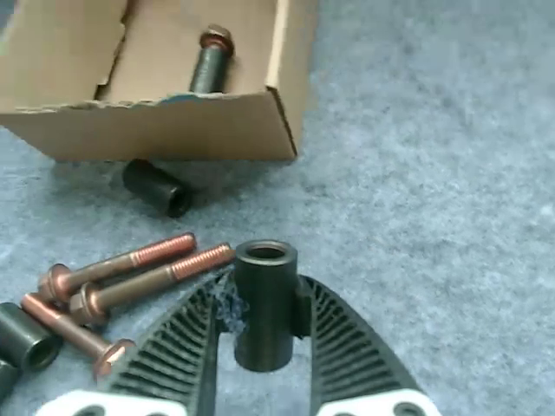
Prompt: Looking at this photo, what's the depth of the surface at (473, 16)?
Response: 211 mm

Prompt: Looking at this photo, what's the depth of the clamped sleeve @ (264, 277)?
Response: 105 mm

Prompt: Looking at this photo, what's the depth of the surface at (282, 233)?
Response: 184 mm

Prompt: Looking at this photo, what's the depth of the surface at (197, 97)?
Response: 160 mm

Prompt: Looking at this photo, what's the depth of the surface at (166, 136)?
Response: 190 mm

